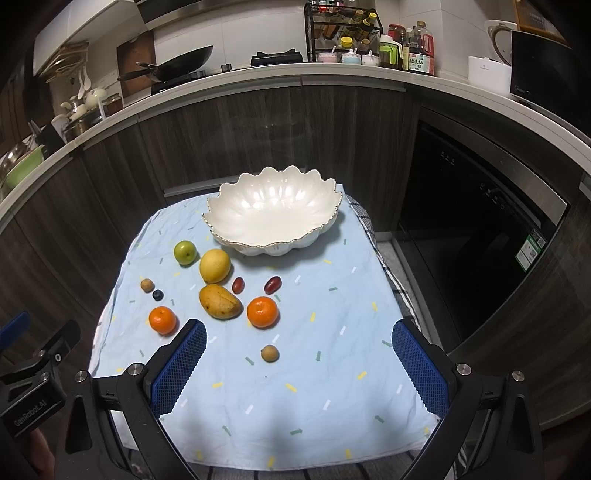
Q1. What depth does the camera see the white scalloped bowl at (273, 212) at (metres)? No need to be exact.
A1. The white scalloped bowl at (273, 212) sits about 0.52 m away.

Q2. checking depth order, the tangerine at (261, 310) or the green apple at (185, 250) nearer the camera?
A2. Looks like the tangerine.

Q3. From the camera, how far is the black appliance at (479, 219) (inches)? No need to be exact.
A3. Roughly 17 in.

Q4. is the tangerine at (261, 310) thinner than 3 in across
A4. Yes.

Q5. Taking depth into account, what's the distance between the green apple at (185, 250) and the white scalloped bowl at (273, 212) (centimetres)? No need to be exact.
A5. That's roughly 22 cm.

